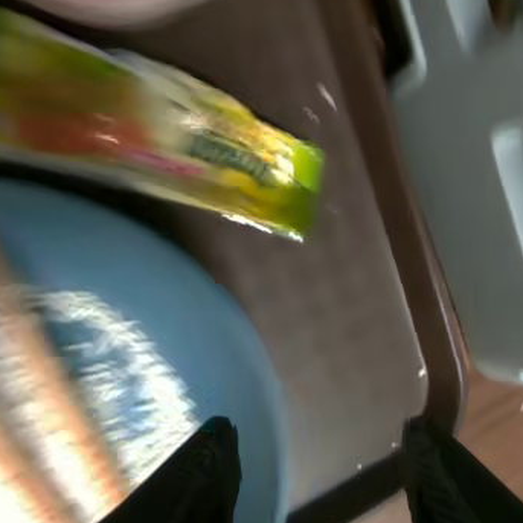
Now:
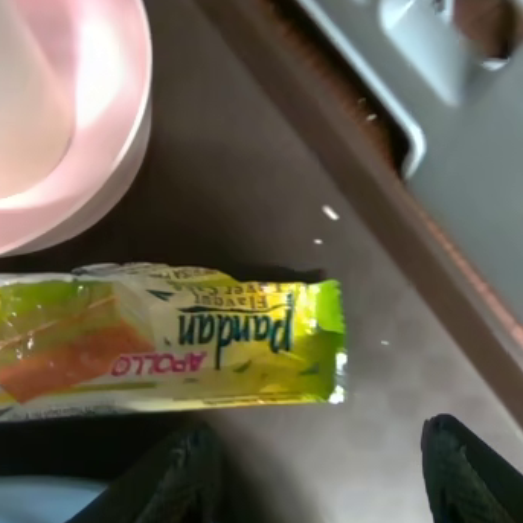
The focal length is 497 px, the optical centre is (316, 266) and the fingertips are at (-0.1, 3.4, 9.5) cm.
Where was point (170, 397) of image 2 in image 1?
[169, 188]
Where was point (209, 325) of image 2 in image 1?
[212, 147]
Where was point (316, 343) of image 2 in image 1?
[290, 192]
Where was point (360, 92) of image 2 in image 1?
[376, 0]
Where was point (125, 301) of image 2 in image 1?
[147, 101]
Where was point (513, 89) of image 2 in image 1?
[518, 55]
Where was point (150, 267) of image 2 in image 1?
[177, 78]
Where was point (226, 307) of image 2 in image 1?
[231, 137]
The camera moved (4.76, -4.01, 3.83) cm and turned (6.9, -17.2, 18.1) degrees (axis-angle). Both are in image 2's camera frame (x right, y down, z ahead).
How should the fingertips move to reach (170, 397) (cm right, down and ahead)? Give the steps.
In image 1: (169, 188)
Lens distortion: small
Corrected for the turn = (169, 188) rotated by (-6.9, 17.2, -18.1) degrees = (314, 274)
Shift in x = 314 - 170 = 144 px
Pixels from centre = 314 - 316 = -2 px
Depth = (focal length × move right - pixels from centre × move ahead) / shift = (497 × 4.76 - (-2) × 3.83) / 144 = (2365.72 - (-7.66)) / 144 = 2373.38 / 144 = 16.5 cm
Right of the camera = (x - centre x) × depth / focal length = (170 - 316) × 16.5 / 497 = -4.8 cm
Down from the camera = (y - centre y) × depth / focal length = (397 - 266) × 16.5 / 497 = 4.3 cm
Offset = (right, down, depth) - fingertips = (-4.8, 4.3, 16.5) - (-0.1, 3.4, 9.5) = (-4.7, 0.9, 7.0) cm
Between the fingers? no
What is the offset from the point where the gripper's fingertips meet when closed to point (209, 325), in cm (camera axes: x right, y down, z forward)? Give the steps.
In image 1: (212, 147)
Lens distortion: small
Corrected for the turn = (212, 147) rotated by (-6.9, 17.2, -18.1) degrees = (340, 224)
Shift in x = 340 - 209 = 131 px
Pixels from centre = 340 - 316 = 24 px
Depth = (focal length × move right - pixels from centre × move ahead) / shift = (497 × 4.76 - 24 × 3.83) / 131 = (2365.72 - 91.92) / 131 = 2273.8 / 131 = 17.4 cm
Right of the camera = (x - centre x) × depth / focal length = (209 - 316) × 17.4 / 497 = -3.7 cm
Down from the camera = (y - centre y) × depth / focal length = (325 - 266) × 17.4 / 497 = 2.1 cm
Offset = (right, down, depth) - fingertips = (-3.7, 2.1, 17.4) - (-0.1, 3.4, 9.5) = (-3.6, -1.3, 7.9) cm
Between the fingers? no
